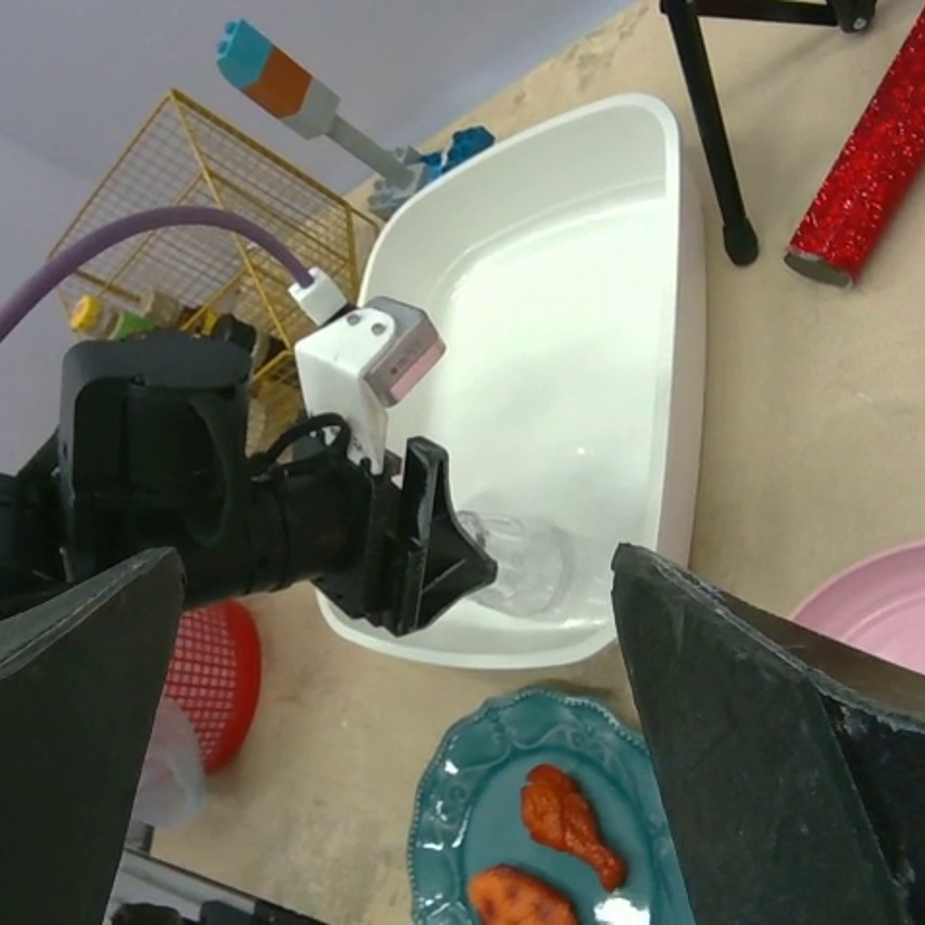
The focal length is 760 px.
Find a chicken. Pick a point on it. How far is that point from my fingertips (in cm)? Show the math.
Where the fingertips would meet: at (391, 565), depth: about 14.9 cm
Chicken: at (557, 814), depth: about 41.5 cm
Forward = object depth - fingertip depth = 41.5 - 14.9 = 26.6 cm
Right of the fingertips: about 8.9 cm
Down from the fingertips: about 16.9 cm
Total distance = sqrt(forward^2 + right^2 + down^2) = sqrt(26.6^2 + 8.9^2 + 16.9^2) = 32.7 cm
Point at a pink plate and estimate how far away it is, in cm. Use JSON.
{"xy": [916, 606], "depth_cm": 34.0}
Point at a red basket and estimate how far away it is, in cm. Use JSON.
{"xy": [214, 665], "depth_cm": 66.5}
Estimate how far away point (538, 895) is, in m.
0.416
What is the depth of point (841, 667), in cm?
8.4
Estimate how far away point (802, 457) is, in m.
0.405
